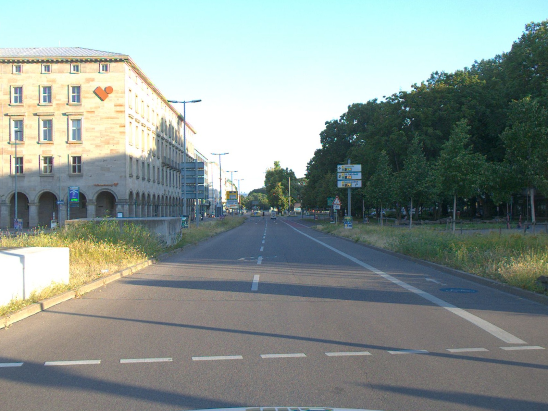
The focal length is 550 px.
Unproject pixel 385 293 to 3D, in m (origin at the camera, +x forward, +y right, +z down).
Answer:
(11.11, 2.22, 1.68)

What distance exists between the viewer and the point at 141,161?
7568 cm

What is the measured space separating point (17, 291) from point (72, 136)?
211 feet

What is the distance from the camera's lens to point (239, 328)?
734 cm

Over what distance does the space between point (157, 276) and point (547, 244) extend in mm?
11891

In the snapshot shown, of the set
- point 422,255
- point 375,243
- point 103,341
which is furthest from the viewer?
point 375,243

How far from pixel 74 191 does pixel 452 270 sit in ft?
159

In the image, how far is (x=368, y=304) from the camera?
31.4 ft

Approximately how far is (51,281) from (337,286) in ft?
19.8

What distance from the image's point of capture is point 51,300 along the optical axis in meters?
8.50

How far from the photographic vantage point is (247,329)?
7307mm

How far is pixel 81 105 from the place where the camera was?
221 ft

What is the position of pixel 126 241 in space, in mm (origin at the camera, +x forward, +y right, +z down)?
(17695, -4741, 1104)

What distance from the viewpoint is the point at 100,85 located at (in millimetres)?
67658

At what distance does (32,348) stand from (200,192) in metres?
37.5

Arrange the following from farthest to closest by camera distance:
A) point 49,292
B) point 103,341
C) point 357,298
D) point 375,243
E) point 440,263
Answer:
point 375,243 → point 440,263 → point 357,298 → point 49,292 → point 103,341

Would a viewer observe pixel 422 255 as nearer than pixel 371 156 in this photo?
Yes

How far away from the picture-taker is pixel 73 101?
240 feet

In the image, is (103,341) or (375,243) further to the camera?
(375,243)

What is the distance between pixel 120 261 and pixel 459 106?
59.2m

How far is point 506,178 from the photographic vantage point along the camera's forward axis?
799 inches

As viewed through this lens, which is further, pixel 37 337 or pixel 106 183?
pixel 106 183

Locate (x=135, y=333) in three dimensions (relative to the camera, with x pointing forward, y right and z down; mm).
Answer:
(6988, -1763, 1551)
